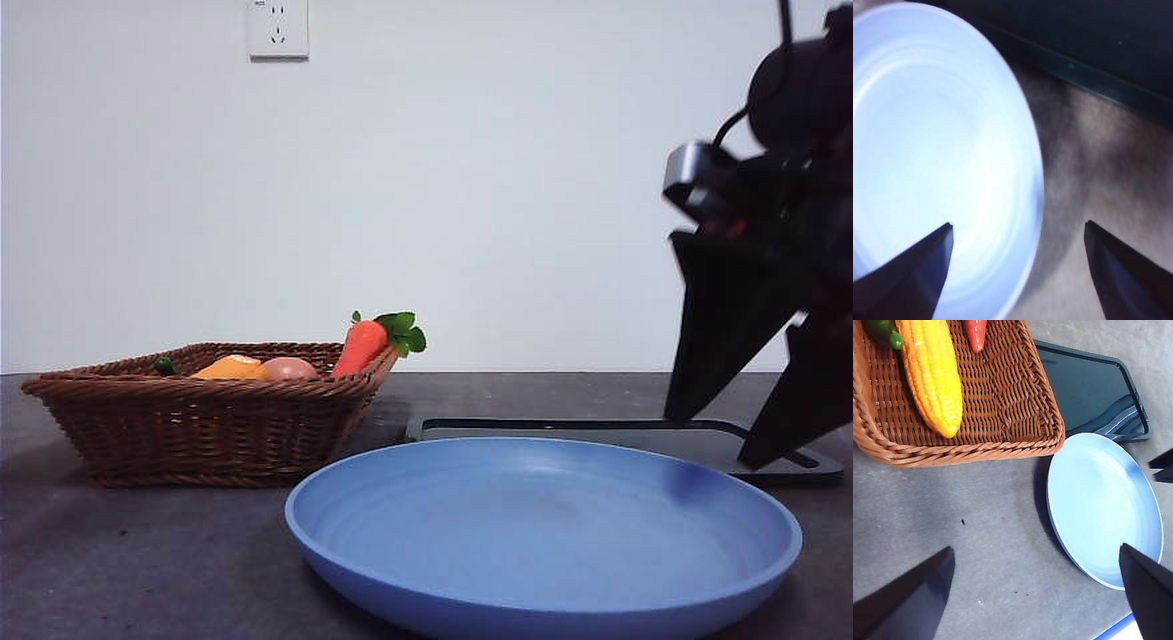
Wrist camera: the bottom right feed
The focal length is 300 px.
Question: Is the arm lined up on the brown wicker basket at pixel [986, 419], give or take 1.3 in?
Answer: No.

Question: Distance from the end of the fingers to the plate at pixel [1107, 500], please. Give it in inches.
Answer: 12.2

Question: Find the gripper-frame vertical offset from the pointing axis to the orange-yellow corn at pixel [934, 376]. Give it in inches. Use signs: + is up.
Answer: 2.5

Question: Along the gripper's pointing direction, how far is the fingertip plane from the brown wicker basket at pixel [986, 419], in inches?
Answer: 9.2

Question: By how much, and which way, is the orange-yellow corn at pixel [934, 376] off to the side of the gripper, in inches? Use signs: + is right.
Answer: -3.5

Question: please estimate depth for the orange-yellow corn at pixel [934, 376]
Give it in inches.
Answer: 10.3

